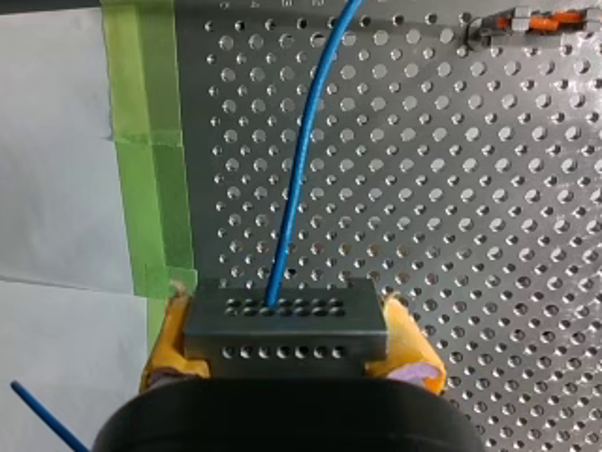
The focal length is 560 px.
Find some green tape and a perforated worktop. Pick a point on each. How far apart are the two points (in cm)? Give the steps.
Green tape: pixel (157, 170), depth ≈ 40.6 cm
Perforated worktop: pixel (484, 234), depth ≈ 38.3 cm
Gap in the image plane ≈ 23.1 cm
Depth gap = 40.6 - 38.3 = 2.3 cm
Total distance = √(gap in the image plane² + depth gap²) = √(23.1² + 2.3²) = 23.2 cm
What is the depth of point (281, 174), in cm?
39.3
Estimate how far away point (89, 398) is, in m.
0.484
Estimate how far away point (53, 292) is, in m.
0.455
